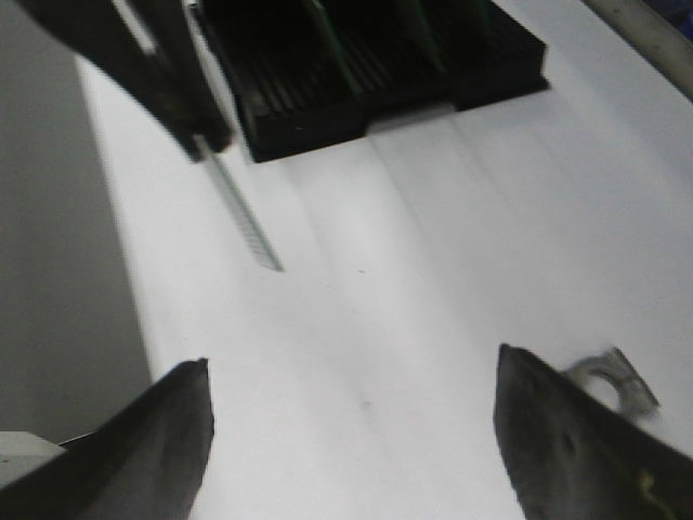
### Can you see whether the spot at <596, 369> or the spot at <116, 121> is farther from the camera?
The spot at <116, 121>, by depth.

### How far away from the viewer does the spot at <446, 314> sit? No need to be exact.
The camera is 346 mm from the spot at <446, 314>.

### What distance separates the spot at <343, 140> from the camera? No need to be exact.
Roughly 427 mm.

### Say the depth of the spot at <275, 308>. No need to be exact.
The camera is 342 mm from the spot at <275, 308>.

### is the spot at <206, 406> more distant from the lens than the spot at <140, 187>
no

